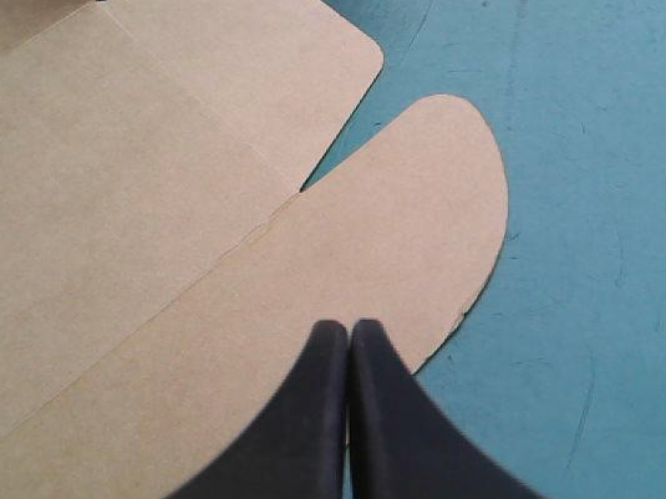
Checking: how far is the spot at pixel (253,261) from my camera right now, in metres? 0.280 m
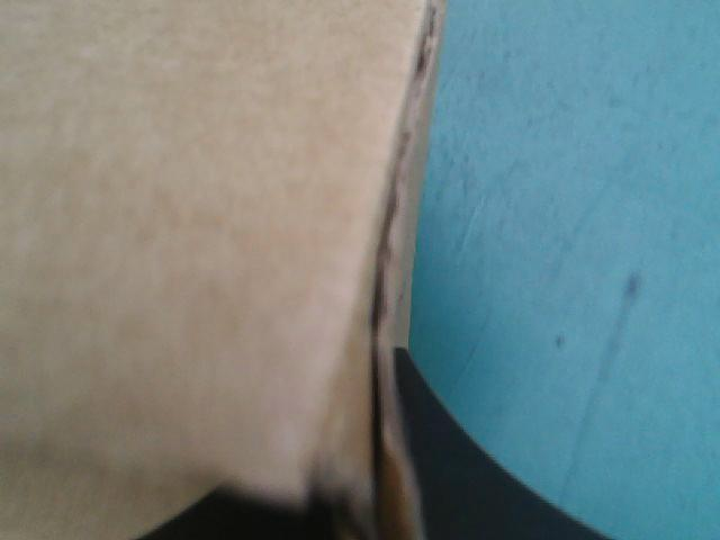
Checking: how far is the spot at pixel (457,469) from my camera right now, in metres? 0.075 m
